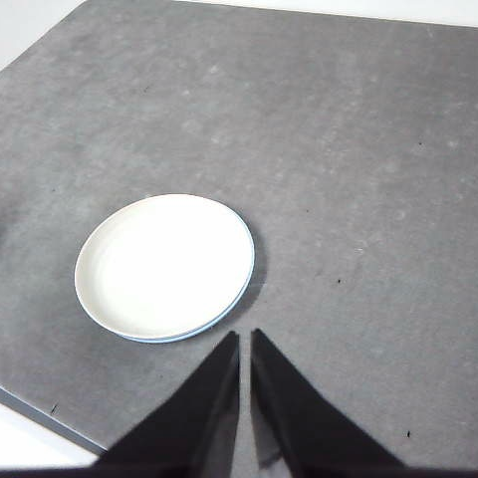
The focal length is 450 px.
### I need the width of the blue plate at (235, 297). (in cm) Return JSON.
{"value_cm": 21.6}

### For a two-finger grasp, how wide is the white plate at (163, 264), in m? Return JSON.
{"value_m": 0.216}

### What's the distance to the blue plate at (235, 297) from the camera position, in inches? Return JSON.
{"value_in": 19.2}

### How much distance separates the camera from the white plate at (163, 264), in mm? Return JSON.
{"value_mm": 538}

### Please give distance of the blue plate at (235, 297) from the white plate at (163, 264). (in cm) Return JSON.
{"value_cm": 10.6}

